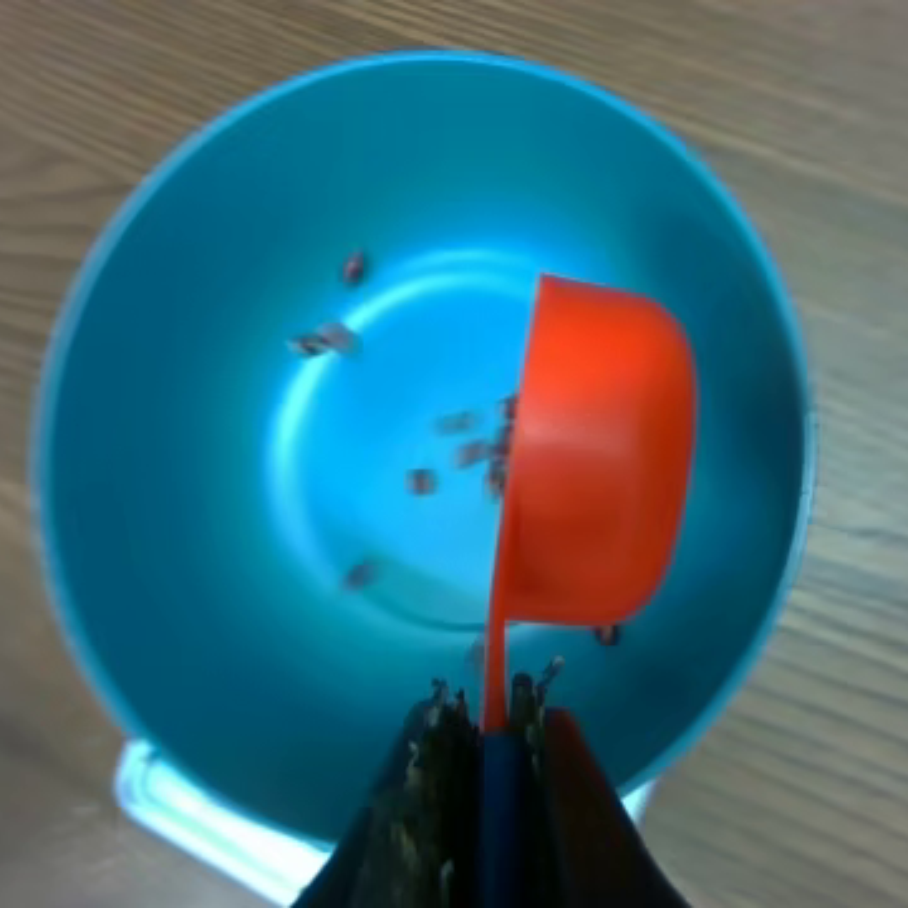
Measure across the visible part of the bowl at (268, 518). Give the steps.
Actual span: about 15.3 cm
Opposite edges: (357, 62), (461, 684)
Span in pixels = sqrt((461 - 357)^2 + (684 - 62)^2) = 631 px
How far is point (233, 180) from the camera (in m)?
0.193
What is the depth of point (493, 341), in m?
0.230
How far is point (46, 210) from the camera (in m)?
0.309
